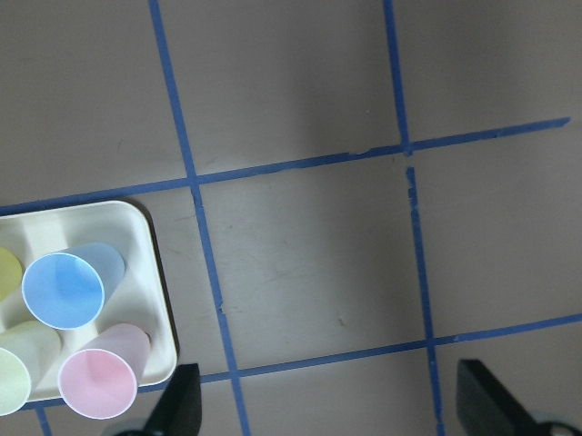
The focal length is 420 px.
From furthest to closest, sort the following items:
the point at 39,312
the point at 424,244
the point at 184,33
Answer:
the point at 424,244
the point at 184,33
the point at 39,312

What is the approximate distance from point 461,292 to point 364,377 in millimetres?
157

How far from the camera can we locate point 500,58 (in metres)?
0.454

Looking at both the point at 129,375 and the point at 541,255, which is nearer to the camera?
the point at 129,375

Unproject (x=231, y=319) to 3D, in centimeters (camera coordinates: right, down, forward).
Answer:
(-7.3, 11.8, 49.8)

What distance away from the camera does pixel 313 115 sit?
458mm

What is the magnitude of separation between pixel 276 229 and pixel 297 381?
0.191 metres

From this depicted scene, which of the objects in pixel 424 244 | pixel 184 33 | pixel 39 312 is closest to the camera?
pixel 39 312

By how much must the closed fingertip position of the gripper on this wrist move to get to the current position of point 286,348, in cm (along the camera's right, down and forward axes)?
(-2.0, 9.8, 34.7)

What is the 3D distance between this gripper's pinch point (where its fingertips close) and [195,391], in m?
0.050

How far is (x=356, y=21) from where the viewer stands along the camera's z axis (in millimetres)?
442

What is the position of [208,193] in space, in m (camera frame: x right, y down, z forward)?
(-0.094, -0.029, 0.470)

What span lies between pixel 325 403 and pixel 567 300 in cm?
32.1

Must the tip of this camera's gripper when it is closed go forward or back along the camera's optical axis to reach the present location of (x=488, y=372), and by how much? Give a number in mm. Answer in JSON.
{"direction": "back", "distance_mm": 27}

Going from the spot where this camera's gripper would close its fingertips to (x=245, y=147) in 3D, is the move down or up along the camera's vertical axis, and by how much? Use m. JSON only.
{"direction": "up", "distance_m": 0.137}

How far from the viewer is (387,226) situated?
0.484m

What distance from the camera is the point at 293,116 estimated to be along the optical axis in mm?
457

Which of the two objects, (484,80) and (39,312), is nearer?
(39,312)

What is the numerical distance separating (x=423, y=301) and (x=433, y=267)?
43 mm

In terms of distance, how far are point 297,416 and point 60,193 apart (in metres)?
0.384

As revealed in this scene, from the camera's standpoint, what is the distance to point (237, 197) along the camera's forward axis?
0.472 metres

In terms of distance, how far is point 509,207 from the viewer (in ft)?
1.591

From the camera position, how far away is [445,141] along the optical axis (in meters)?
0.468

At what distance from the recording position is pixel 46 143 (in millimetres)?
454

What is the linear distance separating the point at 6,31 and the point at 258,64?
261mm

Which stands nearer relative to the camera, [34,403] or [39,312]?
[39,312]

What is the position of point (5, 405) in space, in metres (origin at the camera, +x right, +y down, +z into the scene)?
(-0.286, 0.185, 0.415)
